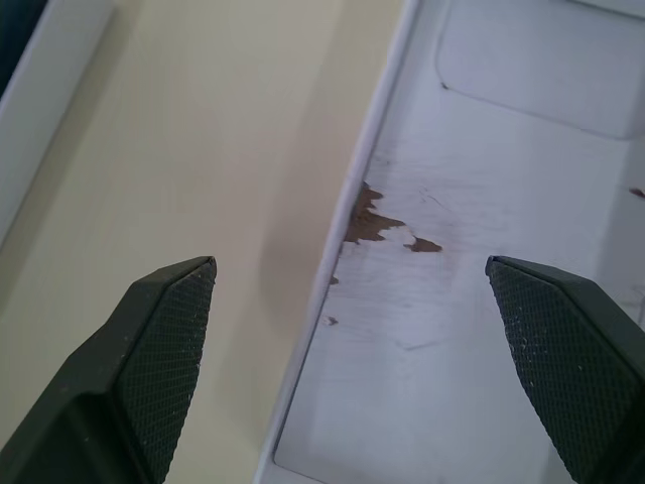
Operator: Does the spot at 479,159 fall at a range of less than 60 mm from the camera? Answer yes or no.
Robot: no
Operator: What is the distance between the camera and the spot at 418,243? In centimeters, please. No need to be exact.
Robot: Somewhere near 13 cm.
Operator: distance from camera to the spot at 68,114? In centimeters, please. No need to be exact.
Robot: It's 14 cm away.
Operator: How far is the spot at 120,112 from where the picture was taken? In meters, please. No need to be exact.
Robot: About 0.14 m from the camera.
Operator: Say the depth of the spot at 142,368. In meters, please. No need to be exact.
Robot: Roughly 0.06 m from the viewpoint.
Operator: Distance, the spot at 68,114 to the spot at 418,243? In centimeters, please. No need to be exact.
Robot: Best guess: 13 cm.
